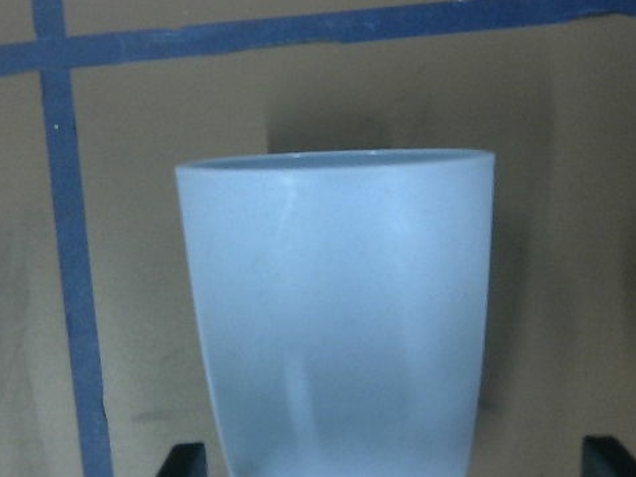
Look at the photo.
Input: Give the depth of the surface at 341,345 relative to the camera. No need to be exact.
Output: 14 centimeters
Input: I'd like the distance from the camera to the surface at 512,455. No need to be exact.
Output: 20 centimeters
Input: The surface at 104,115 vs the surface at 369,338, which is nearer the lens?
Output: The surface at 369,338
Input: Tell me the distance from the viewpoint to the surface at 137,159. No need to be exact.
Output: 20 centimeters
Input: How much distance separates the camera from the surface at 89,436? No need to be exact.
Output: 21 centimeters
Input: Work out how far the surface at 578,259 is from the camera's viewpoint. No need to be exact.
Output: 20 centimeters
